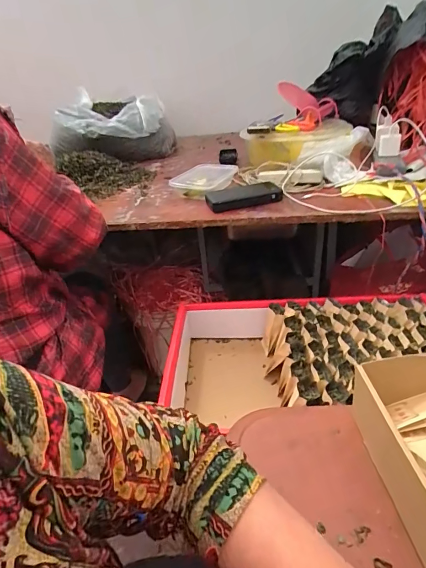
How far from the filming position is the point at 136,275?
112.4cm

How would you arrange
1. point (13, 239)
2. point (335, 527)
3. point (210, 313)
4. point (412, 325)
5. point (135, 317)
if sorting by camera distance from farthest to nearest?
point (135, 317) > point (210, 313) > point (412, 325) > point (13, 239) > point (335, 527)

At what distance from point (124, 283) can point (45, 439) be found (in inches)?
37.59

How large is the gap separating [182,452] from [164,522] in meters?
0.049

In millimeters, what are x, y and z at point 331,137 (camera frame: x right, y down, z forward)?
(272, -336, 836)

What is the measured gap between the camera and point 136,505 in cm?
24.2

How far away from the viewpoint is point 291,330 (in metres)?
0.692

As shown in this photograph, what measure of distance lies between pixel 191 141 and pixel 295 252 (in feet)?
1.968

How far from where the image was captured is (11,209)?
1.691 ft

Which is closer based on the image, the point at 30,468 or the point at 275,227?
the point at 30,468

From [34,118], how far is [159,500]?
1118 millimetres

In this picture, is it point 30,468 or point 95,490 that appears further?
point 95,490

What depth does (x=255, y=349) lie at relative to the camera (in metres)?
0.795

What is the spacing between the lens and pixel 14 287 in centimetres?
55.5

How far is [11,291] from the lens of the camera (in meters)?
0.551

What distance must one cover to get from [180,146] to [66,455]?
1.168 meters

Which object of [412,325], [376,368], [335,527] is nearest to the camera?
[335,527]

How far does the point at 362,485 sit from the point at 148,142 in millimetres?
1028

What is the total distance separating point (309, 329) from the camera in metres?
0.691

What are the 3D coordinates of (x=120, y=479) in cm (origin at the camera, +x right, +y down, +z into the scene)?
(-5.8, 12.3, 22.7)

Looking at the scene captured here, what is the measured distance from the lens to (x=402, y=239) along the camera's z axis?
1.053 m

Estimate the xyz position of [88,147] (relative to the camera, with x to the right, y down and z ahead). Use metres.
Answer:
(-0.366, -0.401, 1.068)
